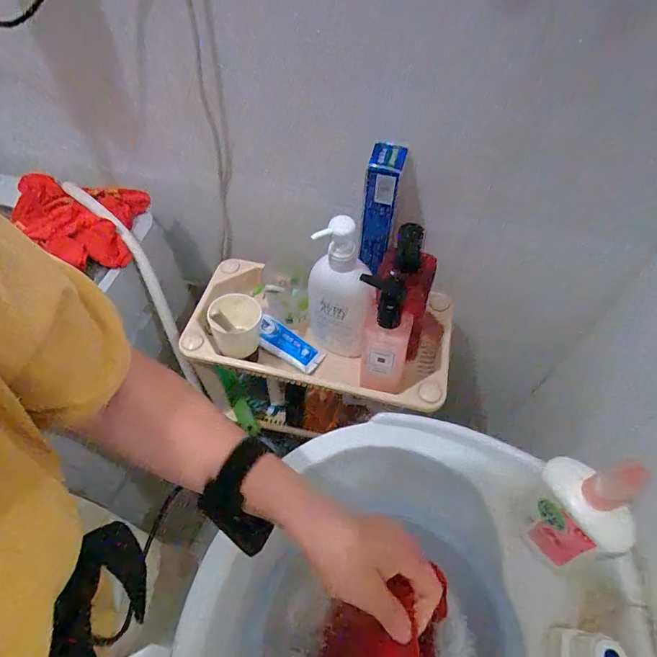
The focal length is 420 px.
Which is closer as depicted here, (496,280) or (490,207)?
(490,207)

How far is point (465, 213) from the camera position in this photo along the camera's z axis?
21.17 inches

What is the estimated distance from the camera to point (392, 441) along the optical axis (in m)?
0.574

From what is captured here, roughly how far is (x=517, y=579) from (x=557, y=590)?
40 millimetres

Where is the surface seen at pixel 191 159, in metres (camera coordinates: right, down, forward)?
(-0.214, -0.264, 0.658)

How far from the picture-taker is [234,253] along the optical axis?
77.5cm

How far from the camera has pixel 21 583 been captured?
23.5 centimetres

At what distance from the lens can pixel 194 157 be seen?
2.145ft

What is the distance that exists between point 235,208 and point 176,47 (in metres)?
0.242

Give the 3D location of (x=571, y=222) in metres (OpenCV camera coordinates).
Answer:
(0.280, -0.121, 0.485)

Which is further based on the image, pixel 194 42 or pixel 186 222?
pixel 186 222

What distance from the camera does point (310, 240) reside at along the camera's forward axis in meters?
0.706

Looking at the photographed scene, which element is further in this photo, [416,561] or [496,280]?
[496,280]

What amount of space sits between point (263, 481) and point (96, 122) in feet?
2.038

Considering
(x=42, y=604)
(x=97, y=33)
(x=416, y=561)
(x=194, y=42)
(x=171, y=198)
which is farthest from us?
(x=171, y=198)

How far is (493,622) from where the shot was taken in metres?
0.479

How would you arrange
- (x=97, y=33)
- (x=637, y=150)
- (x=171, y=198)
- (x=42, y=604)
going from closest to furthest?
(x=42, y=604)
(x=637, y=150)
(x=97, y=33)
(x=171, y=198)

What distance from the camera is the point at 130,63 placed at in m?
0.572

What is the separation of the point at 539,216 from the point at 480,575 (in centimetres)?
43.2

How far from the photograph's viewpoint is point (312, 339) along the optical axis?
67.7cm

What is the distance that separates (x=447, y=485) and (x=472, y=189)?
37.0 cm

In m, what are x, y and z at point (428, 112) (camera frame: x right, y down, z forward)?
(0.083, -0.179, 0.350)

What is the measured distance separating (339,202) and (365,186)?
0.063 m
